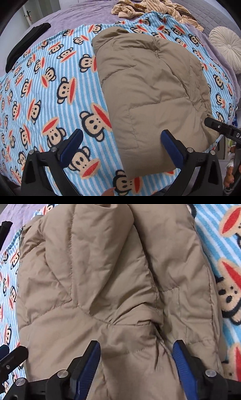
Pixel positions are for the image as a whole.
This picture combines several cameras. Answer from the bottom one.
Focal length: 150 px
Depth estimate for the tan puffer jacket located at x=90, y=272, please. Reply in plain English. I'd say 0.140 m.
The point at x=116, y=314 — depth? Reply in plain English. I'd estimate 0.139 m.
What depth would a depth sensor at the camera report for the point at x=55, y=216? Reply in plain English. Its depth is about 0.158 m.
How far would I have to move to get from the tan puffer jacket located at x=90, y=272 to the point at x=55, y=216 in a straight line? Reply in plain English. 0.098 m
Has the point at x=118, y=265 got more than 0.1 m of space between it and the camera? Return a boolean. True
What's the camera's distance to the point at x=235, y=295? Reply in plain English. 0.149 m, roughly.
For this image, determine the depth of the point at x=67, y=238. Reply in plain English. 0.147 m, roughly.
